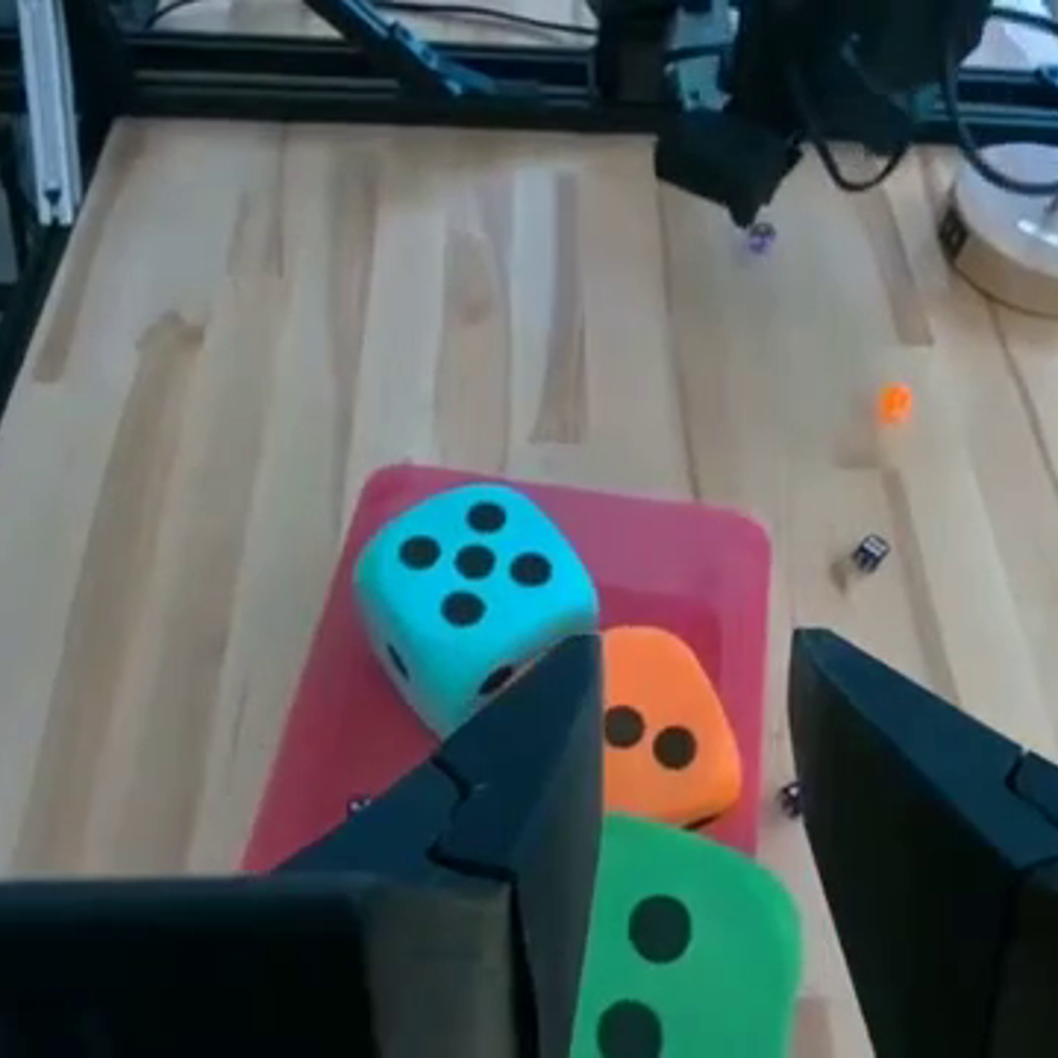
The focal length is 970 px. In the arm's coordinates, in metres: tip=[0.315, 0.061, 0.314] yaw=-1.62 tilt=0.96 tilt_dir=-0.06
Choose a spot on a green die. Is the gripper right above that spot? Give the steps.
Green die: pixel (674, 941)
Spot straight below the gripper: (647, 958)
Offset right in the picture ≈ 0.007 m
Offset up in the picture ≈ 0.003 m
Picture right, in the arm's axes = (cos(yaw), sin(yaw)) = (cos(-1.62), sin(-1.62)) = (-0.049, -0.999)
Picture up, in the arm's axes = (-sin(yaw), cos(yaw)) = (0.999, -0.049)
Move = offset right × picture right + offset up × picture up = 0.007 × (-0.049, -0.999) + 0.003 × (0.999, -0.049) = (0.003, -0.007) m
Target = tip + move = (0.315, 0.061) + (0.003, -0.007) = (0.318, 0.054) m
Distance to move = √(0.003² + (-0.007)²) = 0.008 m
Lined up (within 0.02 m)? 0.008 < 0.02, so yes
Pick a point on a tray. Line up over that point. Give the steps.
Tray: pixel (342, 706)
Spot straight below the gripper: (647, 958)
Offset right in the picture ≈ -0.133 m
Offset up in the picture ≈ 0.131 m
Picture right, in the arm's axes = (cos(yaw), sin(yaw)) = (cos(-1.62), sin(-1.62)) = (-0.049, -0.999)
Picture up, in the arm's axes = (-sin(yaw), cos(yaw)) = (0.999, -0.049)
Move = offset right × picture right + offset up × picture up = -0.133 × (-0.049, -0.999) + 0.131 × (0.999, -0.049) = (0.137, 0.126) m
Target = tip + move = (0.315, 0.061) + (0.137, 0.126) = (0.452, 0.187) m
Distance to move = √(0.137² + 0.126²) = 0.186 m
Already lined up (within 0.02 m)? 0.186 ≥ 0.02, so no
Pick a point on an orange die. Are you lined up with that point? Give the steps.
Orange die: pixel (665, 724)
Spot straight below the gripper: (647, 958)
Offset right in the picture ≈ 0.011 m
Offset up in the picture ≈ 0.096 m
Picture right, in the arm's axes = (cos(yaw), sin(yaw)) = (cos(-1.62), sin(-1.62)) = (-0.049, -0.999)
Picture up, in the arm's axes = (-sin(yaw), cos(yaw)) = (0.999, -0.049)
Move = offset right × picture right + offset up × picture up = 0.011 × (-0.049, -0.999) + 0.096 × (0.999, -0.049) = (0.095, -0.016) m
Target = tip + move = (0.315, 0.061) + (0.095, -0.016) = (0.410, 0.045) m
Distance to move = √(0.095² + (-0.016)²) = 0.096 m
Lined up (within 0.02 m)? 0.096 ≥ 0.02, so no
